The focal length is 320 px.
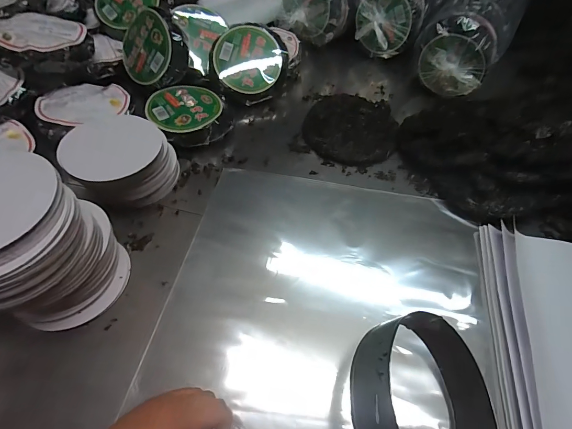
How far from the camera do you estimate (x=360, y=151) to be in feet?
2.04

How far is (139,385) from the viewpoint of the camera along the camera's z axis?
40.3cm

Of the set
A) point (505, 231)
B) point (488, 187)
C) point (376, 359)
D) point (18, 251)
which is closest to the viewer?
point (376, 359)

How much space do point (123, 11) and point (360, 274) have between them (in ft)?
2.50

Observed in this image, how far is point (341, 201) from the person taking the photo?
0.56 meters

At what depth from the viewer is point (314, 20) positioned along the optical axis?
2.559 ft

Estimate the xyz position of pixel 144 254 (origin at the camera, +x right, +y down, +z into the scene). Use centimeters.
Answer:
(-21.3, 6.1, 50.8)

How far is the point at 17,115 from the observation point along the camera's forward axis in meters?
0.60

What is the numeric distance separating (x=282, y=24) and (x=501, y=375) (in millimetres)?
827

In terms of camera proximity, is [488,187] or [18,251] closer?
[18,251]

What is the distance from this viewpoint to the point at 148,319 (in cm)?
45.0

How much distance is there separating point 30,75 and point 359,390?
725 mm

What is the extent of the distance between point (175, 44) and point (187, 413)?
61.6 centimetres

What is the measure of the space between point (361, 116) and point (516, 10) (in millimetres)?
470

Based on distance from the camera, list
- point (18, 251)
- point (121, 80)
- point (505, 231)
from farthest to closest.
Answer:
point (121, 80) → point (505, 231) → point (18, 251)

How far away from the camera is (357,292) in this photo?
18.18 inches

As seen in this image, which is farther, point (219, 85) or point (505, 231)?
point (219, 85)

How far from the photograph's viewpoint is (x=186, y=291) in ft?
1.54

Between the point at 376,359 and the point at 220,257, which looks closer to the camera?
the point at 376,359

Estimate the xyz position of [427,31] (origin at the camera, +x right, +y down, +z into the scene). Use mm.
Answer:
(305, -393, 668)

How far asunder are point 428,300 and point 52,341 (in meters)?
0.50

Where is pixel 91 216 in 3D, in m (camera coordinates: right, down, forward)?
(-0.241, 0.003, 0.423)

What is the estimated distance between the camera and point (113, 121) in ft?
2.04
